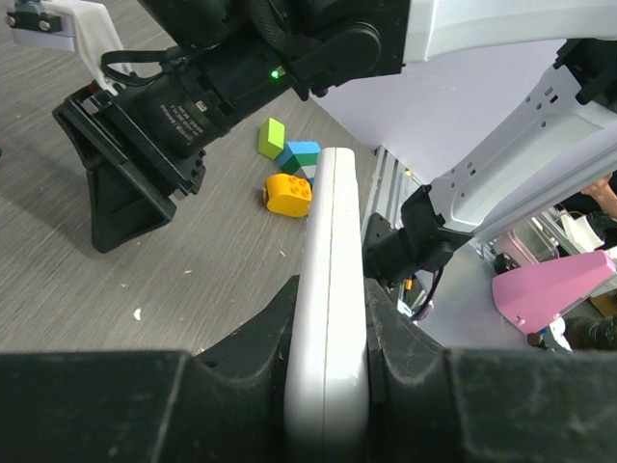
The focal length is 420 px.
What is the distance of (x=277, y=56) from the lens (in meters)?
0.273

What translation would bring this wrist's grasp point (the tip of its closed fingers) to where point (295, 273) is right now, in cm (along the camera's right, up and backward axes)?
(-2.2, -3.1, -34.3)

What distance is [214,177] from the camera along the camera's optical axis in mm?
492

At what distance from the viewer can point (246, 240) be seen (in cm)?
47.2

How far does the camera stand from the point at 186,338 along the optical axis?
0.370 m

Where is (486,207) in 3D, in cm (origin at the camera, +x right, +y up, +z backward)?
(19.7, 2.6, -44.7)

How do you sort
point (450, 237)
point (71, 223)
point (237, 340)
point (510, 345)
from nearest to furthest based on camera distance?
1. point (237, 340)
2. point (71, 223)
3. point (450, 237)
4. point (510, 345)

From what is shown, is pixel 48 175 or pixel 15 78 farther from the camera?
pixel 15 78

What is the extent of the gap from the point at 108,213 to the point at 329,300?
274mm

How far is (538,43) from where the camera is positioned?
2.032 ft

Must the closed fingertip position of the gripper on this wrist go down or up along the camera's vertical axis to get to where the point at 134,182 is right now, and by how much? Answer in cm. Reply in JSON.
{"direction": "up", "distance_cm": 5.2}

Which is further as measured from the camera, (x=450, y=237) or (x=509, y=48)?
(x=509, y=48)

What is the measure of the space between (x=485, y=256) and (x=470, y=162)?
47.6cm

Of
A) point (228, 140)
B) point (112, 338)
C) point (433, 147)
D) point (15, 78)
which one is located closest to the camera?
point (112, 338)

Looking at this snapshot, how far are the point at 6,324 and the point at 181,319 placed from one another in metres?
0.124

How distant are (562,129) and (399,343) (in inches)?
14.43

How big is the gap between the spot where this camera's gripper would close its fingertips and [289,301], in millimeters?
38

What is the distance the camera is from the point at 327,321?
0.091m

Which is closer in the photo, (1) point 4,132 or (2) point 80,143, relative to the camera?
(2) point 80,143

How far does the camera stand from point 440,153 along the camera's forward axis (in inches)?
31.21

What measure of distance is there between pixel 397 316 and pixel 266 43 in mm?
225

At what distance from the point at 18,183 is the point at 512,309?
0.761m

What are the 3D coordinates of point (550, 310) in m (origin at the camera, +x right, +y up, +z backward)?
(0.446, -0.145, -0.733)

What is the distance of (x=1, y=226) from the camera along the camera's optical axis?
1.072 ft

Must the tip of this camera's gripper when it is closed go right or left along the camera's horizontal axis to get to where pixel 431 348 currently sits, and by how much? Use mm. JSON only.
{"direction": "right", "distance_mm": 17}

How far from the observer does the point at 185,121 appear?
0.957 ft

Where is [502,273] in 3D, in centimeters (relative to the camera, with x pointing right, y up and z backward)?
(40.4, -8.7, -83.6)
